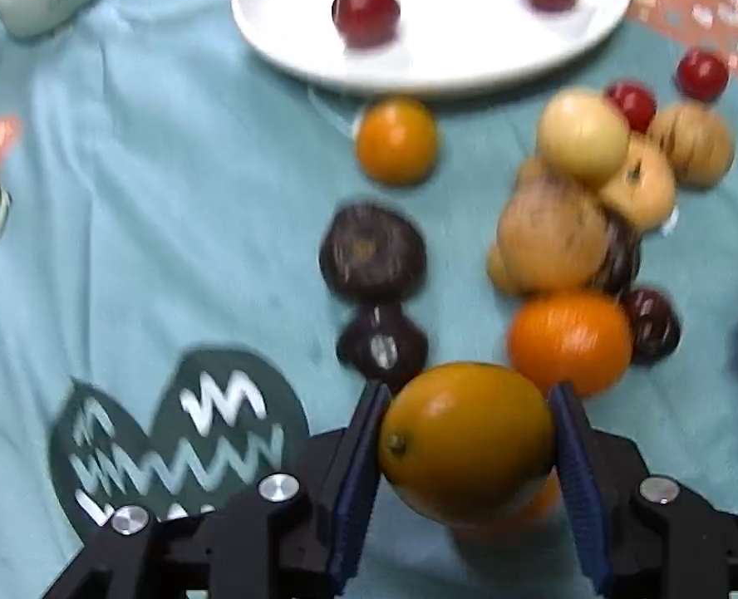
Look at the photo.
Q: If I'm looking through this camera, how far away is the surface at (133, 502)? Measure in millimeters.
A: It's roughly 191 millimeters from the lens.
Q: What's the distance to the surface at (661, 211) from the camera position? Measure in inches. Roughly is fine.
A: 8 inches, roughly.
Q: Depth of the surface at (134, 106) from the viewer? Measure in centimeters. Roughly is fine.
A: It's roughly 29 centimeters from the lens.
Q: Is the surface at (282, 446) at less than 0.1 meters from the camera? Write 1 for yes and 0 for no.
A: 0
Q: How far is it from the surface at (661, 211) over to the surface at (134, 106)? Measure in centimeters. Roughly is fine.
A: Just about 31 centimeters.
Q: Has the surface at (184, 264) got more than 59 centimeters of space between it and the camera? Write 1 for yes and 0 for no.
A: 0
